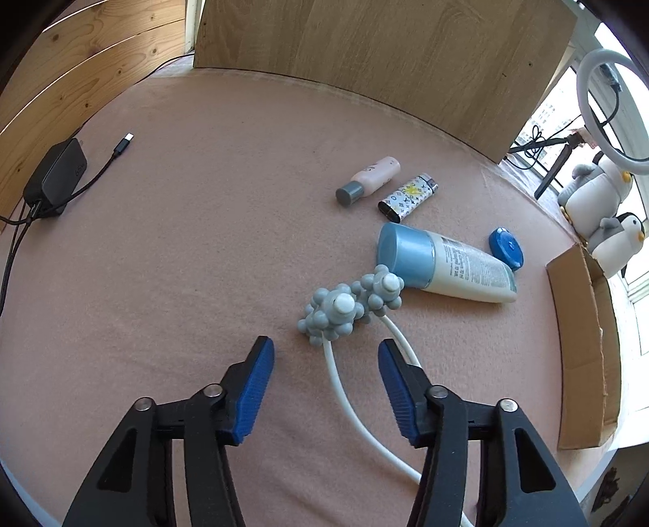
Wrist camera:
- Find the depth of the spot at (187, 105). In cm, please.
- 20.5cm, roughly.
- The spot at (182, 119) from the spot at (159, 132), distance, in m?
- I get 0.029m.
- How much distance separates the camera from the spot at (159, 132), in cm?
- Its depth is about 17.8cm.
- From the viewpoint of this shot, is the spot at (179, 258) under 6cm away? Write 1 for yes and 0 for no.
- 0
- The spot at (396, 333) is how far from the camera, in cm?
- It's 14.7cm away.
